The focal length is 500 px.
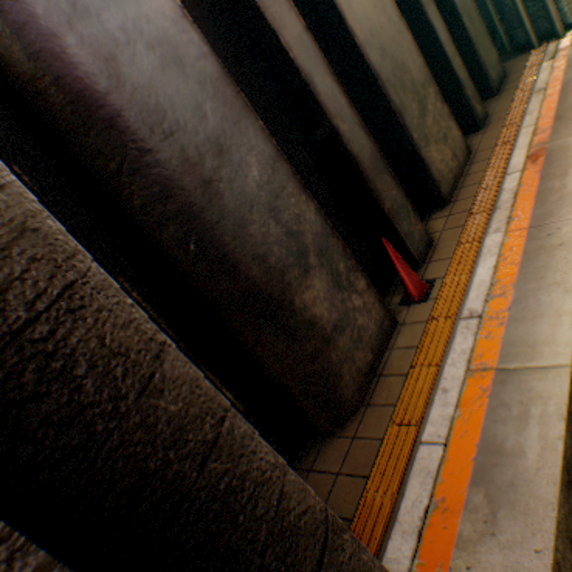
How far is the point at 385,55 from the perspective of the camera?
617 centimetres

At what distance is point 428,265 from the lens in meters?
5.96

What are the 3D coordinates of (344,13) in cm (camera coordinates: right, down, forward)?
(73, -334, 566)

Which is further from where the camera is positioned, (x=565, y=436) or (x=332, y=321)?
(x=332, y=321)

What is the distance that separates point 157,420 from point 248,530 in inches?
23.5

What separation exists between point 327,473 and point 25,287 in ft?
11.5

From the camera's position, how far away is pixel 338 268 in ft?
16.2

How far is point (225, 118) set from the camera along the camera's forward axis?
165 inches

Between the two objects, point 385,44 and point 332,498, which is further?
point 385,44

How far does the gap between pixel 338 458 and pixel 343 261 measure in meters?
1.81

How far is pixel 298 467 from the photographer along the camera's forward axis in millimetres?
4834

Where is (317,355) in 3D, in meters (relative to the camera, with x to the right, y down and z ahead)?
(0.31, 0.61, 4.60)

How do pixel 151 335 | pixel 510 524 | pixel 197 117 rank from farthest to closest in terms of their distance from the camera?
1. pixel 197 117
2. pixel 510 524
3. pixel 151 335

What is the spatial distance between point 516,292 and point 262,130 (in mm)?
2910

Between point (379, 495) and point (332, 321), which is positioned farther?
point (332, 321)

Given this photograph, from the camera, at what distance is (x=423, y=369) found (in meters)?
4.70

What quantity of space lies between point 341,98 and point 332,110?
28 cm

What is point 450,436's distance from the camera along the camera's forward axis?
13.1 ft

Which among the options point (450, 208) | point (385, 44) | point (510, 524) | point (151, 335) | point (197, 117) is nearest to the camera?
point (151, 335)

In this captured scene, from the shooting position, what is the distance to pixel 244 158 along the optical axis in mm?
4266

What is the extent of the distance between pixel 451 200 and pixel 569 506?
449 centimetres

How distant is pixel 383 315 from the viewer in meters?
5.34

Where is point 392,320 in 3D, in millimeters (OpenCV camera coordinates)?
(1207, 362, 5443)
